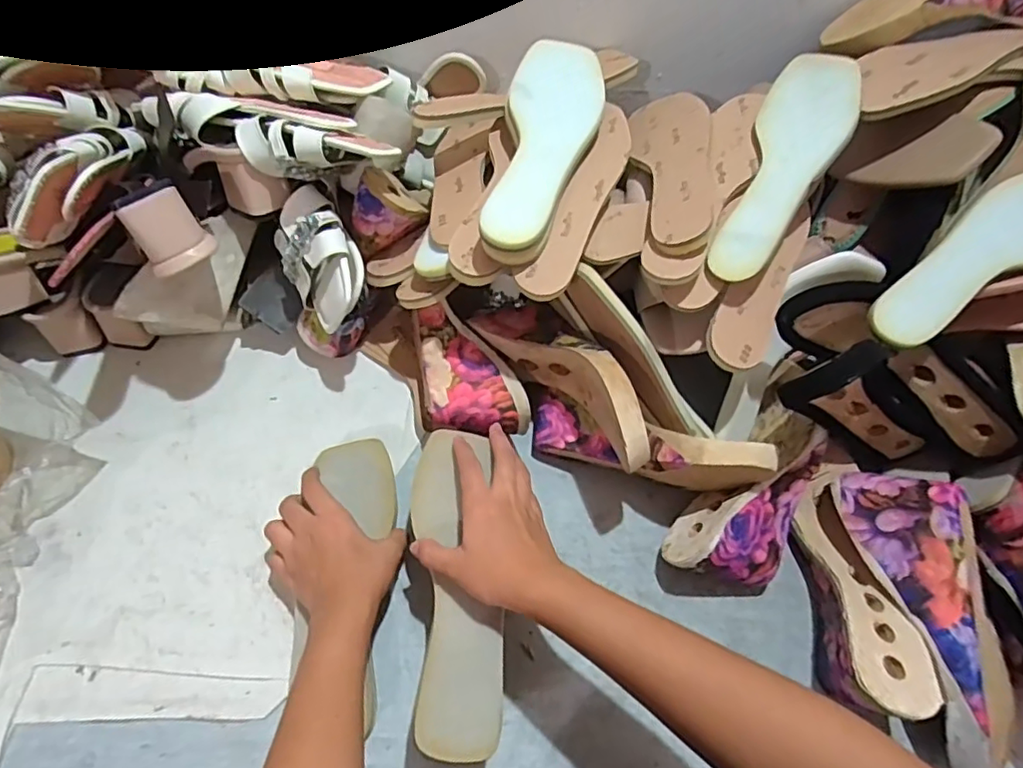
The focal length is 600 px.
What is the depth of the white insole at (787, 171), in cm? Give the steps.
Edge pixels: (837, 55), (732, 283)
Real size ≈ 21.9 cm
Apparent size = √((837 - 732)² + (283 - 55)²) = 251 px
Distance from the camera = focal length · real size / apparent size = 600 · 21.9 / 251 = 52.4 cm
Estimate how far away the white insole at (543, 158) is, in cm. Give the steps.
Edge pixels: (569, 42), (516, 251)
Real size ≈ 18.2 cm
Apparent size = √((569 - 516)² + (251 - 42)²) = 216 px
Distance from the camera = focal length · real size / apparent size = 600 · 18.2 / 216 = 50.6 cm
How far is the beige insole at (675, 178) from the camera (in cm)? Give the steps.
Edge pixels: (669, 94), (676, 246)
Real size ≈ 14.2 cm
Apparent size = √((676 - 669)² + (246 - 94)²) = 152 px
Distance from the camera = focal length · real size / apparent size = 600 · 14.2 / 152 = 56.1 cm
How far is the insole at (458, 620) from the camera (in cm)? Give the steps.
Edge pixels: (456, 432), (458, 763)
Real size ≈ 25.3 cm
Apparent size = √((458 - 456)² + (763 - 432)²) = 331 px
Distance from the camera = focal length · real size / apparent size = 600 · 25.3 / 331 = 45.9 cm
